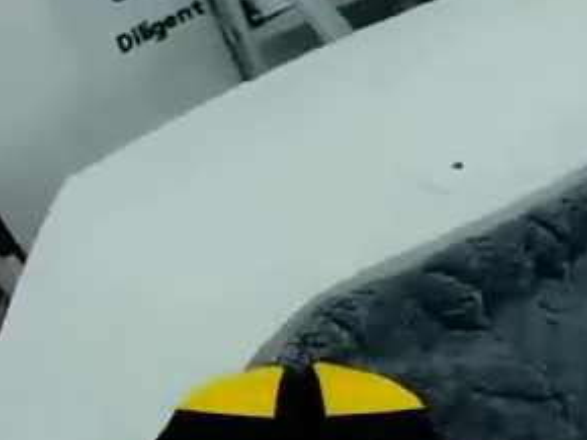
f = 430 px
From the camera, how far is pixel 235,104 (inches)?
Pixel 235,104 sits about 28.7 in away.
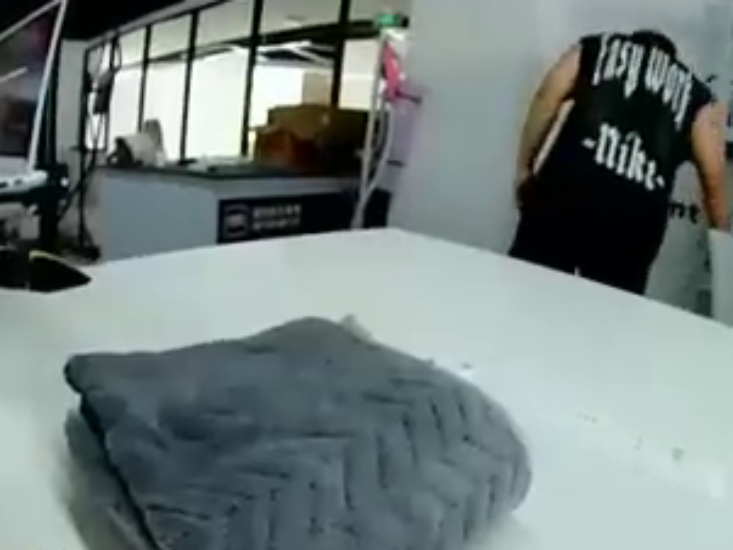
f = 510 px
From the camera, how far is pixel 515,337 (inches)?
Pixel 515,337 sits about 21.9 in away.
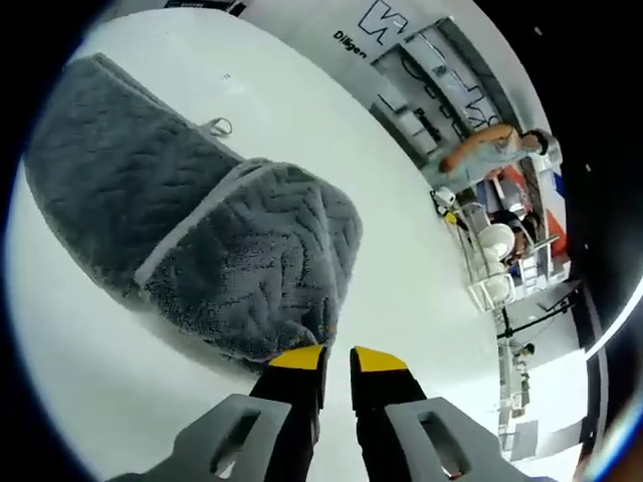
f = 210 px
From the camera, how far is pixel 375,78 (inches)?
Pixel 375,78 sits about 40.3 in away.
